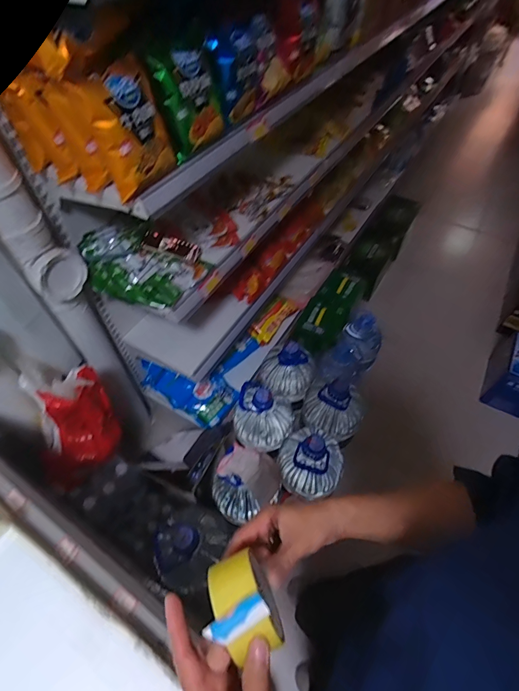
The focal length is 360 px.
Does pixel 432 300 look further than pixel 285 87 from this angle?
Yes

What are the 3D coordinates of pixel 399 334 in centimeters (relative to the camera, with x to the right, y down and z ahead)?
(81.5, -6.2, 209.7)

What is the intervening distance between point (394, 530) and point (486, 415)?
198.7 centimetres

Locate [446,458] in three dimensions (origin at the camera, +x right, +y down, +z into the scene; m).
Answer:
(1.108, 0.671, 2.137)

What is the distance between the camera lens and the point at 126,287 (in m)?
0.885

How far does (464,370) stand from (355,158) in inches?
51.21

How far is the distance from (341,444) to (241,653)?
1118 mm

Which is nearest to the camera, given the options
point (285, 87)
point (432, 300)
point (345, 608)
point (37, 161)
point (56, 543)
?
point (56, 543)

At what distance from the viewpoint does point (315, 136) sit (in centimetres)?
147.3

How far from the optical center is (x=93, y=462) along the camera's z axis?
1.059m

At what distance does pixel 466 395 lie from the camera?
205.5 cm

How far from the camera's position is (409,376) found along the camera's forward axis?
213.7cm

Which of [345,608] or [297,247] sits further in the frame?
[297,247]

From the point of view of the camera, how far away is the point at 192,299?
3.089 ft

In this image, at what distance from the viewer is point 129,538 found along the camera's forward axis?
1.164 metres

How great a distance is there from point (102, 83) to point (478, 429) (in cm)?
229.7

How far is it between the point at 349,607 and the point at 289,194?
1.358m

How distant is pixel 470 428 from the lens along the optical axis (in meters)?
2.075

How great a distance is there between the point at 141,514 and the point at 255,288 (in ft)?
2.919

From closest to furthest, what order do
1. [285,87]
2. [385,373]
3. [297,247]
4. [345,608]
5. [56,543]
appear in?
[56,543], [285,87], [345,608], [297,247], [385,373]

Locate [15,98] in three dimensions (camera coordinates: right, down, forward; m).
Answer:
(-0.403, -0.409, 0.596)

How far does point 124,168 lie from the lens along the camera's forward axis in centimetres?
61.7
